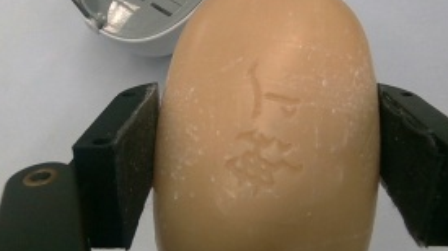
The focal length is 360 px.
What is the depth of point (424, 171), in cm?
7.9
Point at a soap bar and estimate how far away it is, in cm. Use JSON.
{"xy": [267, 145], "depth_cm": 7.9}
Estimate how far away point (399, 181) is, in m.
0.089
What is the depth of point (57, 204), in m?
0.064
